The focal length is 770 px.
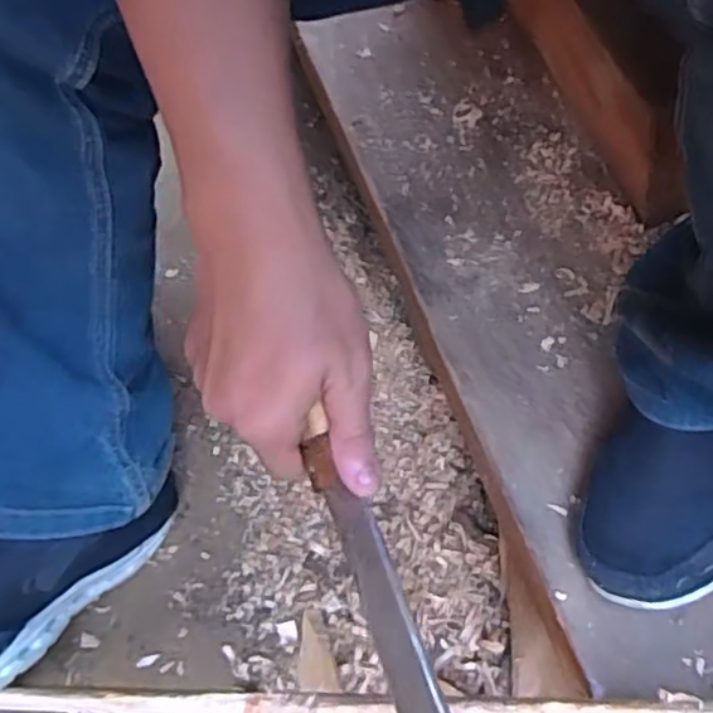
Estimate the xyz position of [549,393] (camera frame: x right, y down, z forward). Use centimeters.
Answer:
(13.9, 2.5, 52.6)

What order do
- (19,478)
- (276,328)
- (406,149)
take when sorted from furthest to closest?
1. (406,149)
2. (19,478)
3. (276,328)

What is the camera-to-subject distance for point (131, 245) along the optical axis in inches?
18.46

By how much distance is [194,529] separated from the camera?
2.233 feet

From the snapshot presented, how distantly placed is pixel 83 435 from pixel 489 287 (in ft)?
0.96

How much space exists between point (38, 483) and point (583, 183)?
0.44 meters

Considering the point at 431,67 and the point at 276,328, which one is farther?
the point at 431,67

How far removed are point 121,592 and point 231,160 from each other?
444 mm

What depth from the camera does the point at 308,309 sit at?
330mm

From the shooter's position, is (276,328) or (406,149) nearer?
(276,328)

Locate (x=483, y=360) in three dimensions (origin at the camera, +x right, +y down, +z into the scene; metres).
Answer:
(0.095, 0.002, 0.545)

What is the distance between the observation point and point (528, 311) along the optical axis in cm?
55.8

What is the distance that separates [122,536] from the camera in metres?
0.60

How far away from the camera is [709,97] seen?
7.83 inches

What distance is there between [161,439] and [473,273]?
25.4 cm

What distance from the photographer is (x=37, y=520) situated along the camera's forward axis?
0.55m

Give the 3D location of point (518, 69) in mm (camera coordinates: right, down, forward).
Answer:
(148, -256, 661)

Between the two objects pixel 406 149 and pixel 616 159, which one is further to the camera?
pixel 406 149

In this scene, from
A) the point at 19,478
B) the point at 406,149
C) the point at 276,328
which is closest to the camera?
the point at 276,328

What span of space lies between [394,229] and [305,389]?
30.9cm

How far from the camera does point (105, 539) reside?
1.930 feet

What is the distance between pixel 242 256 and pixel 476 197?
329 millimetres

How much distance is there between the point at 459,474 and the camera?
0.71 meters
